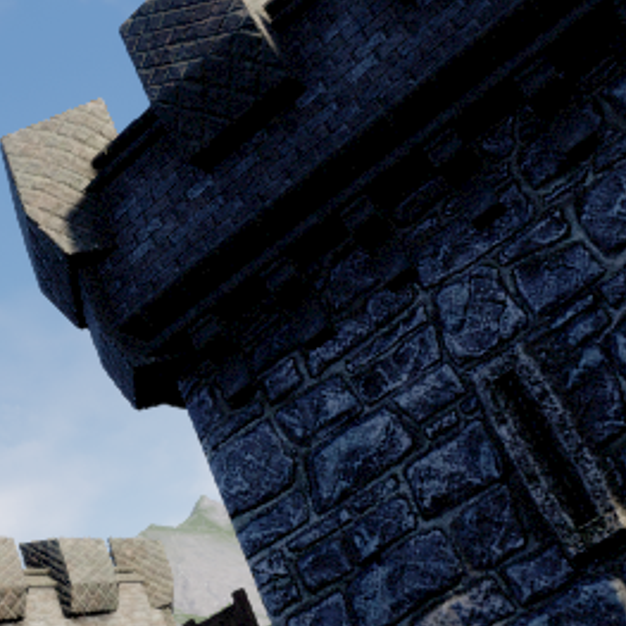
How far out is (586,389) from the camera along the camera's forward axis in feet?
19.9

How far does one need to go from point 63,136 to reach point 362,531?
5.81 meters

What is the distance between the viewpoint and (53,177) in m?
9.24

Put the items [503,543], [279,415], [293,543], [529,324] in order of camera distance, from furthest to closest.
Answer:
1. [279,415]
2. [293,543]
3. [529,324]
4. [503,543]

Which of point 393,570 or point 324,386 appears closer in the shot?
point 393,570

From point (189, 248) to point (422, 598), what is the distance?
424 cm

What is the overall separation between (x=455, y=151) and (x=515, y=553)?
3.61 metres

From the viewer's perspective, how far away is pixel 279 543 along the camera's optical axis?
7268mm

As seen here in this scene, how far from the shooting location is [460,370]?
6.75 metres

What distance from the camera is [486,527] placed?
619 centimetres

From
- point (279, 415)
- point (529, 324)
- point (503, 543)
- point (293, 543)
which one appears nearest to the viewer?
point (503, 543)

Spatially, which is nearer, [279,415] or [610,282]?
[610,282]

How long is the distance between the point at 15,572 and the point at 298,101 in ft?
43.7

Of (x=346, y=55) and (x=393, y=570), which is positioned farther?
(x=346, y=55)

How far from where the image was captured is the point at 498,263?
6.85 m

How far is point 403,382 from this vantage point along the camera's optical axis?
7.03 metres

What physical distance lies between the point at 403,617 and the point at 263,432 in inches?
93.0

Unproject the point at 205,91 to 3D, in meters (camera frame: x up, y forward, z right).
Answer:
(2.09, 8.10, -0.96)

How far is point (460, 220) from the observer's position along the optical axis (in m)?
7.19

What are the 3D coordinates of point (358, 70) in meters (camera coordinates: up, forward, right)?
(2.27, 7.69, 0.50)

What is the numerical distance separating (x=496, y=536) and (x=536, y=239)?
8.71 ft

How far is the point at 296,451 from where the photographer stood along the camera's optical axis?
746cm

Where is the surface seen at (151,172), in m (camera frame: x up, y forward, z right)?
(1.43, 8.85, -1.64)
